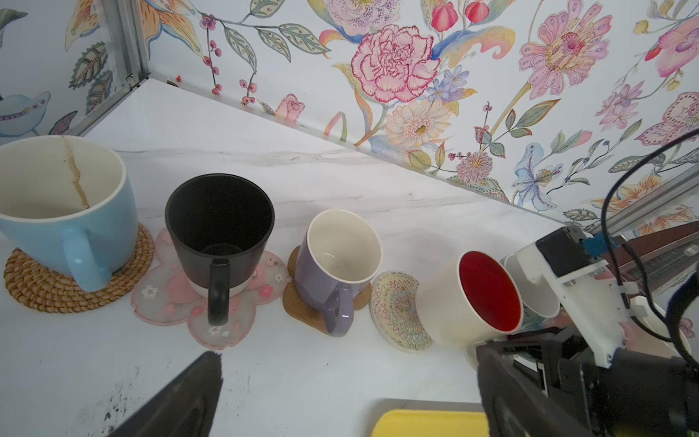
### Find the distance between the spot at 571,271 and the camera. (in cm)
about 21.7 centimetres

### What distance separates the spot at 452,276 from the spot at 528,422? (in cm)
about 21.0 centimetres

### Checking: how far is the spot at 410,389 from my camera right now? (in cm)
about 31.3 centimetres

